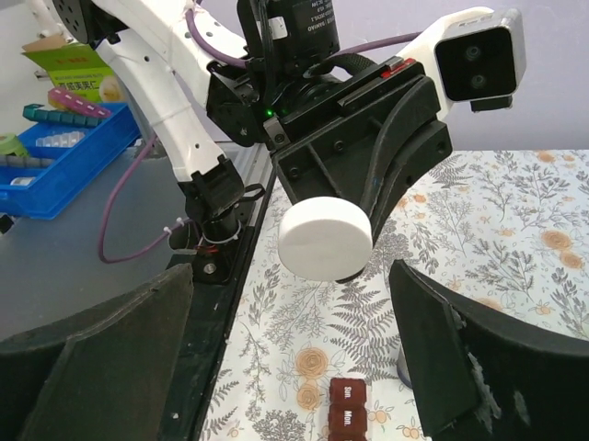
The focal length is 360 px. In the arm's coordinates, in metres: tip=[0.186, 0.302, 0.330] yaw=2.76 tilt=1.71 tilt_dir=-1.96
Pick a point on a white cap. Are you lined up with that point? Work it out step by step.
White cap: pixel (326, 231)
Going straight down, the gripper lands at: (291, 270)
Error right in the image ≈ 0.015 m
Error up in the image ≈ 0.004 m
Image right, in the arm's axes = (cos(yaw), sin(yaw)) = (cos(2.76), sin(2.76)) = (-0.928, 0.372)
Image up, in the arm's axes = (-sin(yaw), cos(yaw)) = (-0.372, -0.928)
Move = error right × image right + error up × image up = 0.015 × (-0.928, 0.372) + 0.004 × (-0.372, -0.928) = (-0.015, 0.002) m
Goal = tip + move = (0.186, 0.302) + (-0.015, 0.002) = (0.171, 0.304) m
Length of the move = √((-0.015)² + 0.002²) = 0.015 m
Lined up (within 0.02 m)? 0.015 < 0.02, so yes
